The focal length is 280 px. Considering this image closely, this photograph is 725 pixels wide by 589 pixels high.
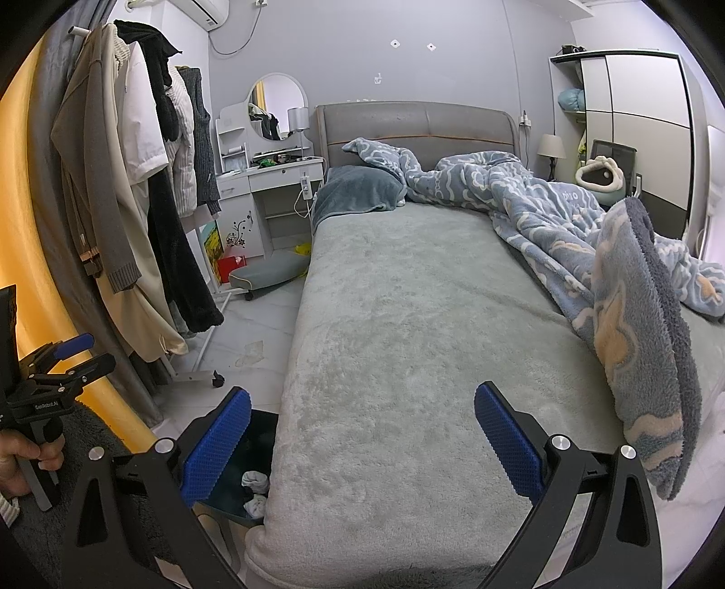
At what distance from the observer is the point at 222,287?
1.587 meters

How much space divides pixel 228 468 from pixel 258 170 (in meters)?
1.626

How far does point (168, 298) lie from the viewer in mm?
670

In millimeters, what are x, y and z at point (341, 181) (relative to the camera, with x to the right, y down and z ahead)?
(-92, -561, 1171)

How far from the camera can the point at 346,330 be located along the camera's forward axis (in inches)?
16.95

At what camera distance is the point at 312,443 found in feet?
0.868

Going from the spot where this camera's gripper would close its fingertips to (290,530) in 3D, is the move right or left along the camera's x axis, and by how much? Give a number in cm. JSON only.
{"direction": "left", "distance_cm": 6.4}

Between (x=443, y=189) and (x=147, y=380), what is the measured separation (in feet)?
4.633

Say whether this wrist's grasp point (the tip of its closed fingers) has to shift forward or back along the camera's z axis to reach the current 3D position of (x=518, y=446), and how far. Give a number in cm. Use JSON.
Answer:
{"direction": "back", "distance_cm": 6.4}

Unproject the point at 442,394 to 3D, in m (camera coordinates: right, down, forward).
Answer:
(0.093, 0.103, 0.301)

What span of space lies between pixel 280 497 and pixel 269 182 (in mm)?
1734

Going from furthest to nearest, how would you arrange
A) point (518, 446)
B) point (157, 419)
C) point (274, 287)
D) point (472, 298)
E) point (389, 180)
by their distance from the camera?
point (274, 287)
point (389, 180)
point (157, 419)
point (472, 298)
point (518, 446)

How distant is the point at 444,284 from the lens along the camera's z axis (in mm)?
529

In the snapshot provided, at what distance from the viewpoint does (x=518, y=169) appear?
1.350 m

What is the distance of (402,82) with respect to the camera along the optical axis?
1548mm

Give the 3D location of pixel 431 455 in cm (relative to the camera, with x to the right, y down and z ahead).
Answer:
(6.7, 14.5, 23.4)

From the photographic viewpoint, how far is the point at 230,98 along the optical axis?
1458 millimetres

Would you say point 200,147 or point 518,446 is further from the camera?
point 200,147

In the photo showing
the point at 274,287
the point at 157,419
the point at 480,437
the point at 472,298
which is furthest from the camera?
the point at 274,287

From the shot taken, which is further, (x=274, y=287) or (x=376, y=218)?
(x=274, y=287)

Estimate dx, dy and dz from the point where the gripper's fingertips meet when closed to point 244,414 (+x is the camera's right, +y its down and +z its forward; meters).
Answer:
(-0.048, 0.008, -0.030)

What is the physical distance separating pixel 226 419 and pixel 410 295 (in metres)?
0.444

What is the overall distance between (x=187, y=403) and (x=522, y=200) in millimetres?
1297

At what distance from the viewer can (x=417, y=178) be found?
3.812ft

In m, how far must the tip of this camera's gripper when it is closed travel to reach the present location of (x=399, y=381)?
0.210

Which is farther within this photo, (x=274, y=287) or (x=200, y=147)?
(x=274, y=287)

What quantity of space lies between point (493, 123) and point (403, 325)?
2102 millimetres
